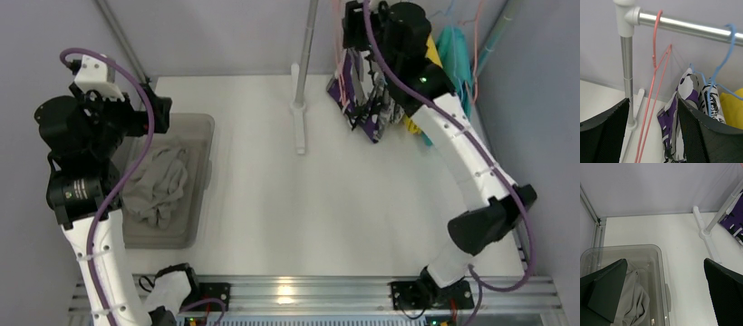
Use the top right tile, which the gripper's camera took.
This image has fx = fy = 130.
The Euclidean distance from pixel (593, 112) to the yellow garment at (736, 108) measures 57.6cm.
The yellow garment at (736, 108) sits 40.9cm from the camera.
Pixel (726, 11) sits 33.0cm from the camera.
The estimated depth of the silver rail at (693, 29) from the camera is 17.9cm.
The distance from pixel (617, 98) to the silver rail at (693, 29) is 56.0cm.
From the viewpoint of this photo, pixel (731, 143) is 4.9cm away.
Seen from the camera, pixel (595, 85) lies at a depth of 69.1cm.
